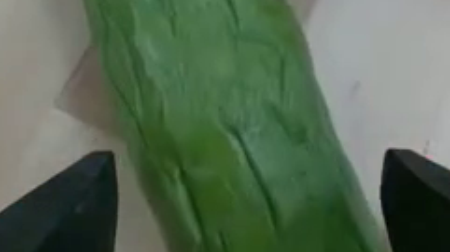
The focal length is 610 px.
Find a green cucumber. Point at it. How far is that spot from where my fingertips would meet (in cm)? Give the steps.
Where the fingertips would meet: at (255, 179), depth ≈ 10.9 cm
Green cucumber: at (215, 110), depth ≈ 11.5 cm
Forward = object depth − fingertip depth = 11.5 − 10.9 = 0.6 cm
Right of the fingertips ≈ -0.7 cm
Down from the fingertips ≈ -1.2 cm
Straight-line distance = √(forward² + right² + down²) = √(0.6² + (-0.7)² + (-1.2)²) = 1.5 cm
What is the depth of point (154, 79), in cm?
11.8
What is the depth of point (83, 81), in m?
0.145
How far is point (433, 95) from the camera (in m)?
0.161
